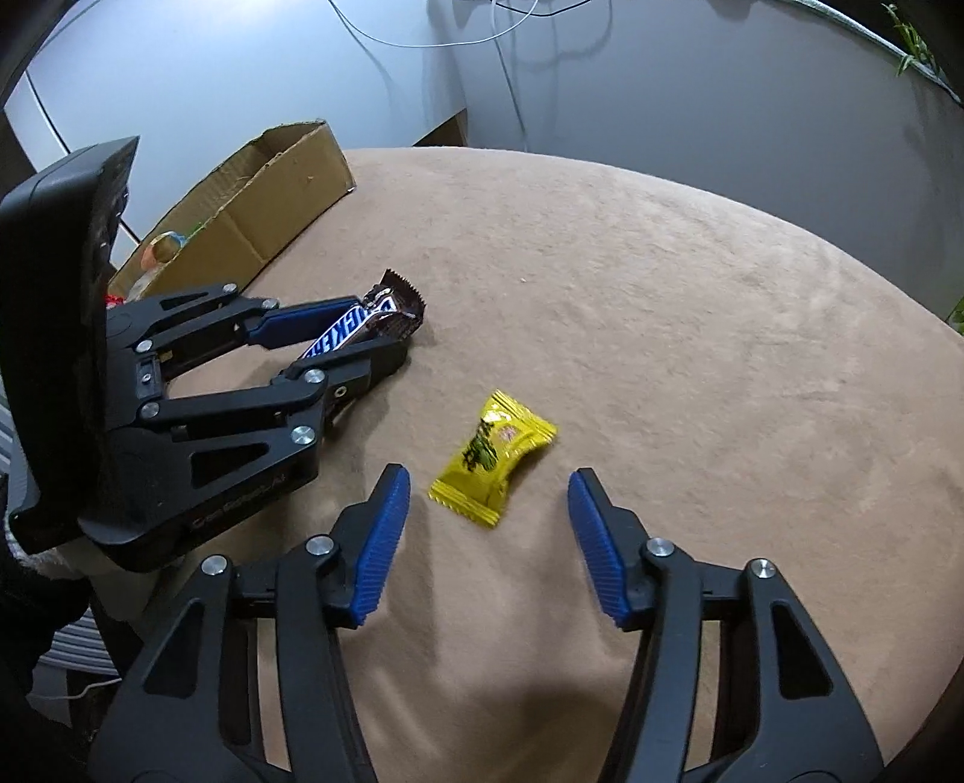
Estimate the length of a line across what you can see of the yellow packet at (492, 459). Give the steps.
Physical span ≈ 4.5 cm
Edge pixels: (458, 512), (527, 408)
Span in the image = √((527 − 458)² + (512 − 408)²) = 125 px
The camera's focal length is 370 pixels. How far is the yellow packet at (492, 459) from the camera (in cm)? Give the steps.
Depth = focal length × physical span / span in the image = 370 × 4.5 / 125 = 13.3 cm
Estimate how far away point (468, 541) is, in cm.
12.1
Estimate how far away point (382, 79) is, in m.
0.433
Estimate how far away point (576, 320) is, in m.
0.155
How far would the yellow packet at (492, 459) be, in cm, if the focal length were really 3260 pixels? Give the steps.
Depth = focal length × physical span / span in the image = 3260 × 4.5 / 125 = 117.4 cm
